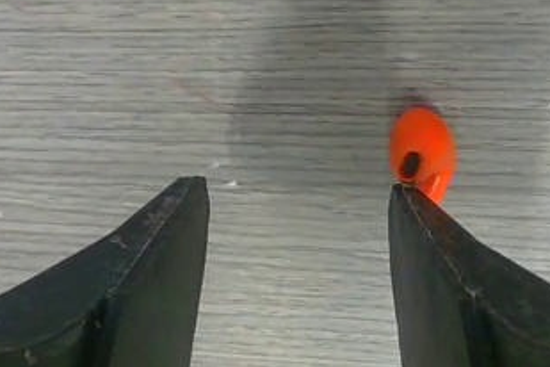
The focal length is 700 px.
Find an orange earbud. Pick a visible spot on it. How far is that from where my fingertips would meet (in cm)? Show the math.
Where the fingertips would meet: at (294, 197), depth ≈ 14.9 cm
Orange earbud: at (422, 150), depth ≈ 14.4 cm
Ahead = object depth - fingertip depth = 14.4 - 14.9 = -0.5 cm
Right of the fingertips ≈ 2.7 cm
Down from the fingertips ≈ -1.0 cm
Straight-line distance = sqrt(ahead^2 + right^2 + down^2) = sqrt((-0.5)^2 + 2.7^2 + (-1.0)^2) = 2.9 cm
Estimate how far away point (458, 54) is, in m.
0.142
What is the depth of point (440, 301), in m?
0.092
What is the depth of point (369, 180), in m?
0.159
